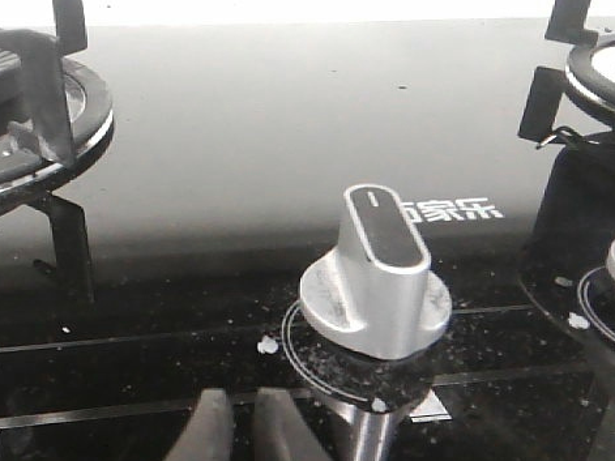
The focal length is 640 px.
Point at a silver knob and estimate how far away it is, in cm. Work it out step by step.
Position in the image: (372, 298)
Edge pixels: (351, 347), (412, 226)
Size in pixels = sqrt((412 - 351)^2 + (347 - 226)^2) = 136 px
Physical size ≈ 3.5 cm
Distance = focal length * physical size / size in pixels = 640 * 3.5 / 136 = 16.5 cm
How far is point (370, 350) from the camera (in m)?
0.168
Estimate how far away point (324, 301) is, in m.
0.178
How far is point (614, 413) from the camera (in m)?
0.166
